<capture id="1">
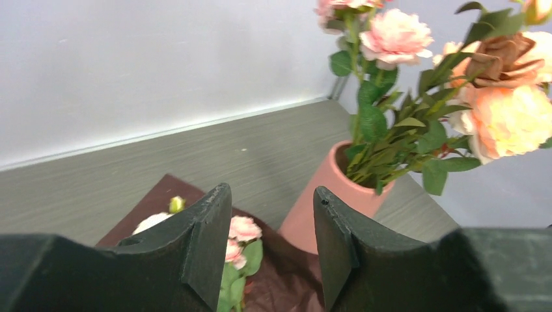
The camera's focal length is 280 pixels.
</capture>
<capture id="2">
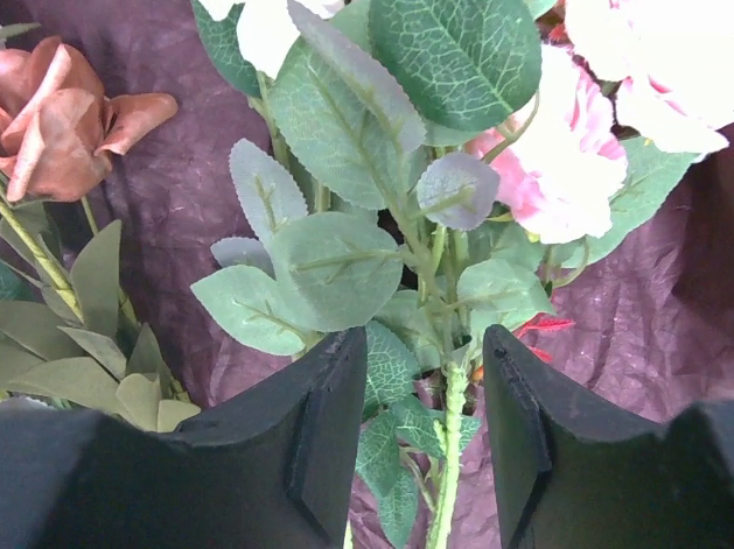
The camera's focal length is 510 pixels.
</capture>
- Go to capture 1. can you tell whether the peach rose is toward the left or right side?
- right
